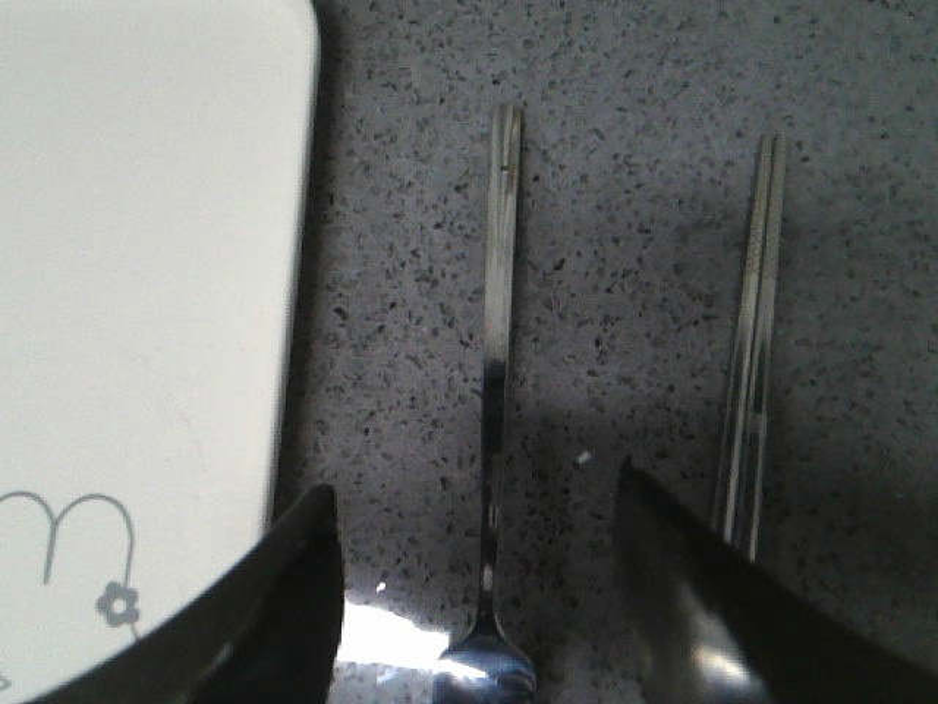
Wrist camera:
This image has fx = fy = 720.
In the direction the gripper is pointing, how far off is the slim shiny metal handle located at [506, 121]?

Around 0.116 m to go.

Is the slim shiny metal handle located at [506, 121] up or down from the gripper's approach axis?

Shift up.

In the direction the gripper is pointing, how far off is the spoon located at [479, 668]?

Around 0.037 m to go.

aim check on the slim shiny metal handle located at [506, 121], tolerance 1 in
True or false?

false

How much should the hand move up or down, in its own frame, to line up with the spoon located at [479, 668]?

You'd move 0.064 m down.

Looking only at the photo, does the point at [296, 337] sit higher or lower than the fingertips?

The point at [296, 337] is higher in the photo.

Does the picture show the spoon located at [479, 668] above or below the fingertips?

In the picture, the spoon located at [479, 668] is below the fingertips.

